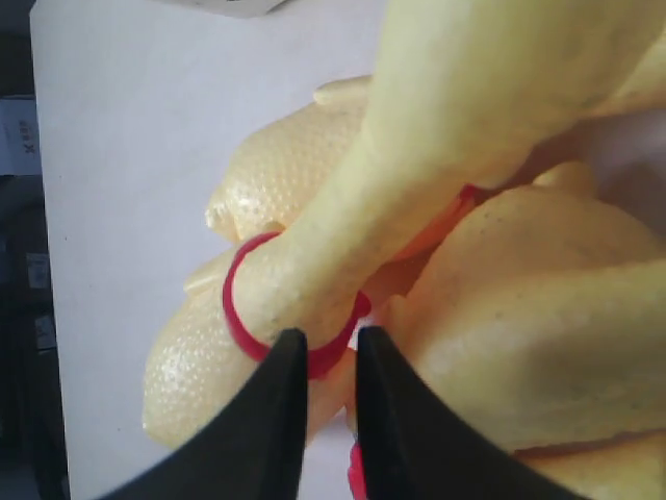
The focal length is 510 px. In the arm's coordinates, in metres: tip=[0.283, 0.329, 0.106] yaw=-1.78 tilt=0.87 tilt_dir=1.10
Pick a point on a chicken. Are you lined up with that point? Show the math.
Chicken: at (469, 125)
Going straight down, the gripper lands at: (453, 320)
Error right in the picture ≈ 0.038 m
Error up in the picture ≈ 0.054 m
Picture right, in the arm's axes = (cos(yaw), sin(yaw)) = (cos(-1.78), sin(-1.78)) = (-0.208, -0.978)
Picture up, in the arm's axes = (-sin(yaw), cos(yaw)) = (0.978, -0.208)
Move = error right × picture right + error up × picture up = 0.038 × (-0.208, -0.978) + 0.054 × (0.978, -0.208) = (0.045, -0.048) m
Goal = tip + move = (0.283, 0.329) + (0.045, -0.048) = (0.328, 0.281) m
Length of the move = √(0.045² + (-0.048)²) = 0.066 m
Lined up (within 0.02 m)? 0.066 ≥ 0.02, so no
